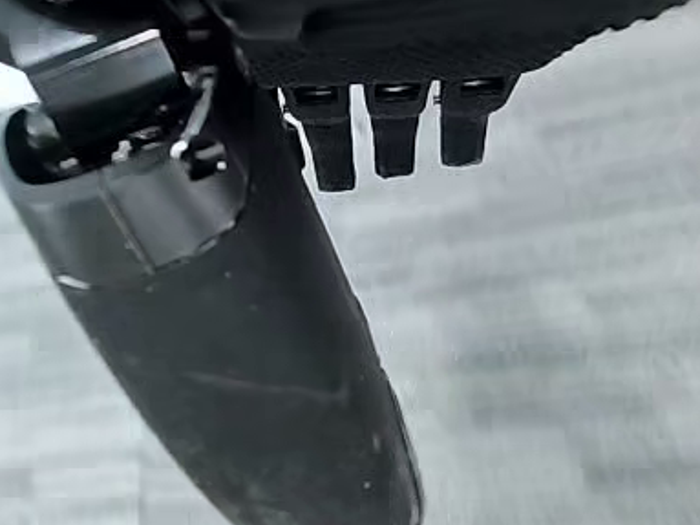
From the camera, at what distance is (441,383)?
24.72 inches

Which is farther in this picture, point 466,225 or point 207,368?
point 466,225

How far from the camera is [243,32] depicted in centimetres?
5.3

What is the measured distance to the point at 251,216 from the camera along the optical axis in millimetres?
61

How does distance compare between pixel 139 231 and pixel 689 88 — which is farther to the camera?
pixel 689 88

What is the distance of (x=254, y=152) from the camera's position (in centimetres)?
6.0

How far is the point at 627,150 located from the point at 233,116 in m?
0.685

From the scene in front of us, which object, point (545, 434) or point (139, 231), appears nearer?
point (139, 231)

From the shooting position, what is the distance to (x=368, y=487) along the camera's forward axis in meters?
0.088

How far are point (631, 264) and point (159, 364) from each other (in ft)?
2.104

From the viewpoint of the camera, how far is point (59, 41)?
0.051m

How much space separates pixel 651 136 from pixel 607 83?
83 mm

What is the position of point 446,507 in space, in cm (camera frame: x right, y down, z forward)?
(10.0, 25.3, 59.9)

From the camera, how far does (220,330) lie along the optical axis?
0.066 meters

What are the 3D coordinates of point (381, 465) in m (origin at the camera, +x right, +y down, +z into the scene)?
(0.005, 0.031, 0.087)

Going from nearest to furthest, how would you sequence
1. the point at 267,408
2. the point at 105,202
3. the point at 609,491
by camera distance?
the point at 105,202
the point at 267,408
the point at 609,491

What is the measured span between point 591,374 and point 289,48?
0.615 metres

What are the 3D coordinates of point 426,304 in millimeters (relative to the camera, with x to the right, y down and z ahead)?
(89, 48, 652)

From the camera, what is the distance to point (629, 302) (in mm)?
607

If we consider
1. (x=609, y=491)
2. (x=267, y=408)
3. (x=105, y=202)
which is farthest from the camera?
(x=609, y=491)

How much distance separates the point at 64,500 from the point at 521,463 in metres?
0.541

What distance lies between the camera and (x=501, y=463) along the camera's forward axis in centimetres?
59.6
